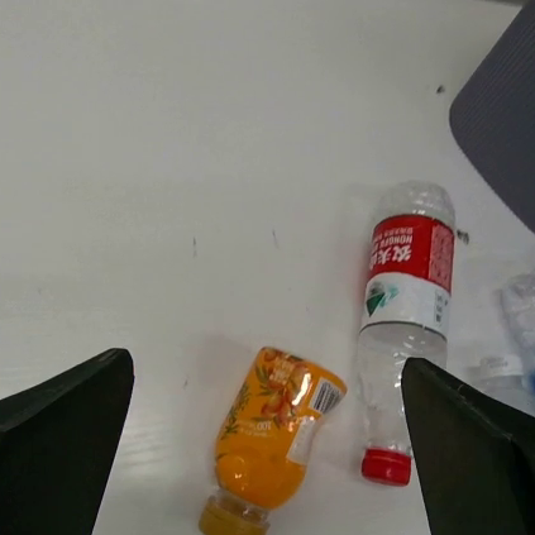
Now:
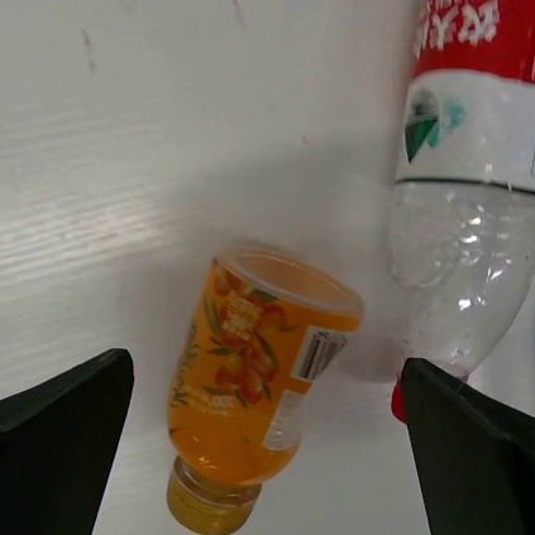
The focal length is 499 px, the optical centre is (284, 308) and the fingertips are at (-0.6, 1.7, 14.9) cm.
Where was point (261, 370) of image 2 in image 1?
[291, 402]
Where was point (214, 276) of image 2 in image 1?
[264, 353]
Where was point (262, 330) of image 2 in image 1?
[294, 378]
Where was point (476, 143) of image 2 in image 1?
[404, 304]
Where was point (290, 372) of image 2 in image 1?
[308, 404]
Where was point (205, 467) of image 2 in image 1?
[239, 484]
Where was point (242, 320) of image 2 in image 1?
[282, 373]
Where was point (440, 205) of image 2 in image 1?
[386, 335]
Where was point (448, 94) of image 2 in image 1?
[389, 282]
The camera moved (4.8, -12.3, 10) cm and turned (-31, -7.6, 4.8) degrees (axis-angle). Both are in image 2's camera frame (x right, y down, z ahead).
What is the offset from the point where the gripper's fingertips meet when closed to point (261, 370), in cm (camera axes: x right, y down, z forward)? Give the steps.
Match in image 1: (291, 402)
Lens distortion: small
Without the rotation = (291, 402) rotated by (31, 7.6, -4.8) degrees = (358, 118)
Shift in y = 118 - 370 = -252 px
Pixels from centre = 118 - 308 = -190 px
Depth = (focal length * move down - pixels from centre * move ahead) / shift = (499 * (-12.3) - (-190) * 10) / (-252) = (-6137.7 - (-1900)) / (-252) = -4237.7 / (-252) = 16.8 cm
Right of the camera = (x - centre x) * depth / focal length = (261 - 284) * 16.8 / 499 = -0.8 cm
Down from the camera = (y - centre y) * depth / focal length = (370 - 308) * 16.8 / 499 = 2.1 cm
From the fingertips = (right, down, depth) - fingertips = (-0.8, 2.1, 16.8) - (-0.6, 1.7, 14.9) = (-0.2, 0.4, 1.9) cm
Would the fingertips close on that exact spot? maybe
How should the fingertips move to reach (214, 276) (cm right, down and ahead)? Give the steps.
Match in image 1: (264, 353)
Lens distortion: small
Without the rotation = (264, 353) rotated by (31, 7.6, -4.8) degrees = (325, 64)
Shift in y = 64 - 276 = -212 px
Pixels from centre = 64 - 308 = -244 px
Depth = (focal length * move down - pixels from centre * move ahead) / shift = (499 * (-12.3) - (-244) * 10) / (-212) = (-6137.7 - (-2440)) / (-212) = -3697.7 / (-212) = 17.4 cm
Right of the camera = (x - centre x) * depth / focal length = (214 - 284) * 17.4 / 499 = -2.4 cm
Down from the camera = (y - centre y) * depth / focal length = (276 - 308) * 17.4 / 499 = -1.1 cm
From the fingertips = (right, down, depth) - fingertips = (-2.4, -1.1, 17.4) - (-0.6, 1.7, 14.9) = (-1.8, -2.8, 2.5) cm
Would the fingertips close on that exact spot? no
